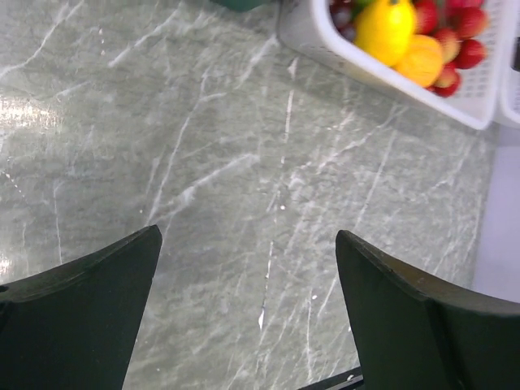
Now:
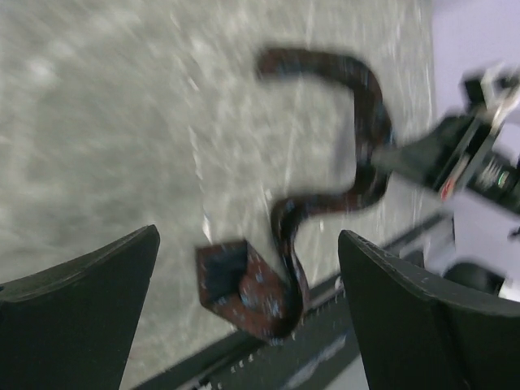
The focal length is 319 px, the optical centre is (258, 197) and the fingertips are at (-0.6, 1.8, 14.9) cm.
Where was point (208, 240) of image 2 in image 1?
[259, 327]
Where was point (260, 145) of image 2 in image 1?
[318, 256]
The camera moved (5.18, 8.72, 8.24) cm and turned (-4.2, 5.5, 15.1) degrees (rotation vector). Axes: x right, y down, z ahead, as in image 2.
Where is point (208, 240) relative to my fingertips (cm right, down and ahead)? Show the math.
Match in image 1: (259, 327)
Lens distortion: small
Without the rotation = (259, 327) rotated by (4.2, -5.5, -15.1) degrees = (259, 300)
Disparity in y = 300 − 240 = 60 px
Pixels from centre = 300 − 197 = 103 px
Depth = (focal length × move down − pixels from centre × move ahead) / disparity = (319 × 8.72 − 103 × 8.24) / 60 = (2781.68 − 848.72) / 60 = 1932.96 / 60 = 32.2 cm
Right of the camera = (x − centre x) × depth / focal length = (208 − 258) × 32.2 / 319 = -5.0 cm
Down from the camera = (y − centre y) × depth / focal length = (240 − 197) × 32.2 / 319 = 4.3 cm
From the fingertips = (right, down, depth) − fingertips = (-5.0, 4.3, 32.2) − (-0.6, 1.8, 14.9) = (-4.4, 2.5, 17.3) cm
Is that point where the fingertips would close? no
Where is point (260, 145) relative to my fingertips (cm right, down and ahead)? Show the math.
Match in image 1: (318, 256)
Lens distortion: small
Without the rotation = (318, 256) rotated by (4.2, -5.5, -15.1) degrees = (297, 218)
Disparity in y = 218 − 145 = 73 px
Pixels from centre = 218 − 197 = 21 px
Depth = (focal length × move down − pixels from centre × move ahead) / disparity = (319 × 8.72 − 21 × 8.24) / 73 = (2781.68 − 173.04) / 73 = 2608.64 / 73 = 35.7 cm
Right of the camera = (x − centre x) × depth / focal length = (260 − 258) × 35.7 / 319 = 0.2 cm
Down from the camera = (y − centre y) × depth / focal length = (145 − 197) × 35.7 / 319 = -5.8 cm
From the fingertips = (right, down, depth) − fingertips = (0.2, -5.8, 35.7) − (-0.6, 1.8, 14.9) = (0.8, -7.6, 20.8) cm
Is that point where the fingertips would close? no
